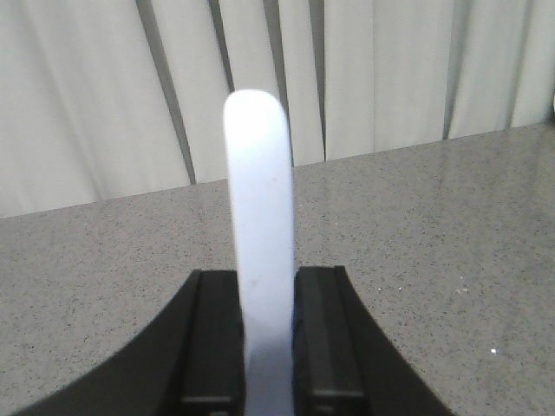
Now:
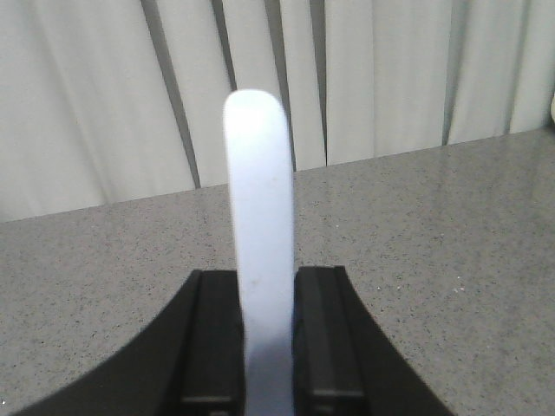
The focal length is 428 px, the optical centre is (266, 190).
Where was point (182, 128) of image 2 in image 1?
[176, 123]
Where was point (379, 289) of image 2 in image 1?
[380, 289]
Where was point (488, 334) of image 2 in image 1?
[492, 337]
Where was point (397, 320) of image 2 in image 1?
[399, 322]
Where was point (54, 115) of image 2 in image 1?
[43, 110]
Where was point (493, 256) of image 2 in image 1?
[497, 255]
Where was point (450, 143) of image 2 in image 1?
[451, 137]
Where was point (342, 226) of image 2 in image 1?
[342, 224]
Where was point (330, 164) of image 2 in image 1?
[329, 159]
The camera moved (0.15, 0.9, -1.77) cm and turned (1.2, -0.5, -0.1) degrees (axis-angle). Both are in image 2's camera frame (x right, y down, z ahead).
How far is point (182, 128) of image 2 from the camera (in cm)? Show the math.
Same point in image 1: (176, 123)
Lens distortion: small
Corrected for the turn = (176, 123) rotated by (-1.2, 0.5, 0.1) degrees = (180, 132)
Disparity in y = 132 - 128 = 4 px, too small to triangulate
Depth ≈ 72.4 cm
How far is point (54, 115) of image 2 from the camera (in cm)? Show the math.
Same point in image 1: (43, 110)
Lens distortion: small
Corrected for the turn = (43, 110) rotated by (-1.2, 0.5, 0.1) degrees = (49, 119)
Disparity in x = 49 - 54 = -5 px, too small to triangulate
Depth ≈ 68.3 cm
